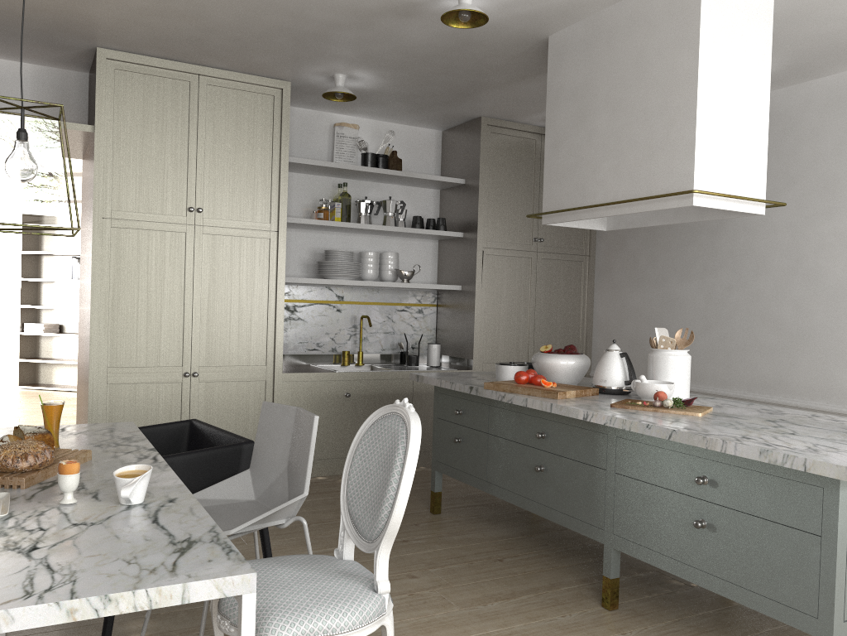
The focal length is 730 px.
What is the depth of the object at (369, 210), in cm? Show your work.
Edge pixels: (365, 196), (365, 223)
Physical size: about 18.5 cm
Apparent size = 223 - 196 = 27 px
Depth = focal length * physical size / apparent size = 730 * 18.5 / 27 = 500.2 cm
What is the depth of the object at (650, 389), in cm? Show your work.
Edge pixels: (632, 384), (673, 394)
Physical size: about 17.2 cm
Apparent size = sqrt((673 - 632)^2 + (394 - 384)^2) = 42 px
Depth = focal length * physical size / apparent size = 730 * 17.2 / 42 = 299.0 cm
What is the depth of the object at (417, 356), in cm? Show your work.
Edge pixels: (399, 353), (440, 356)
Physical size: about 28.8 cm
Apparent size = sqrt((440 - 399)^2 + (356 - 353)^2) = 41 px
Depth = focal length * physical size / apparent size = 730 * 28.8 / 41 = 512.8 cm
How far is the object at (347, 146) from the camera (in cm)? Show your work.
Edge pixels: (347, 122), (345, 163)
Physical size: about 27.6 cm
Apparent size = sqrt((347 - 345)^2 + (163 - 122)^2) = 41 px
Depth = focal length * physical size / apparent size = 730 * 27.6 / 41 = 491.4 cm
